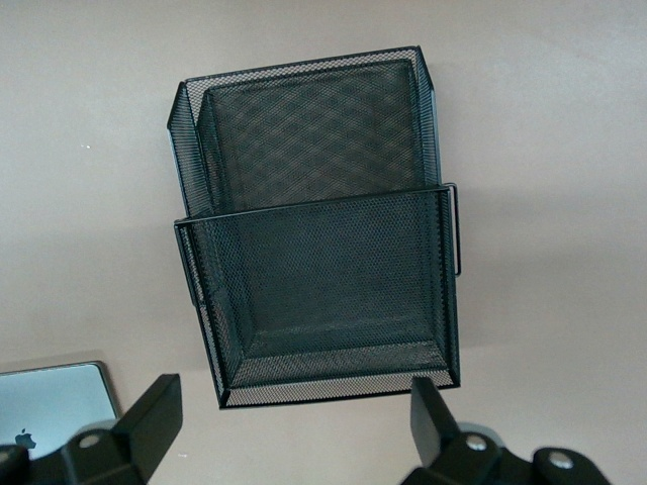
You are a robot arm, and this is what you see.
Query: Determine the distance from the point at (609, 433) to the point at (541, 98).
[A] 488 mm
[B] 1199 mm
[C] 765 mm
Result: A
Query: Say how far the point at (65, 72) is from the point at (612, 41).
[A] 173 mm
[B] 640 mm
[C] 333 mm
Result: B
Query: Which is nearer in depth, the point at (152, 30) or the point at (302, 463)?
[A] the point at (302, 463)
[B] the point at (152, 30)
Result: B
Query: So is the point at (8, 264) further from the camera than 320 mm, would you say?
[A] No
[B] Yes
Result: B
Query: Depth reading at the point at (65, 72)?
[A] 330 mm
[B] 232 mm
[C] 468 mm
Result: C
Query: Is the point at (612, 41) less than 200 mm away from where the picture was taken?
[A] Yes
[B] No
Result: B
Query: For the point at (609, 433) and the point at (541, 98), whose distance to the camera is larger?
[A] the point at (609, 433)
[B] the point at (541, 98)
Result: A
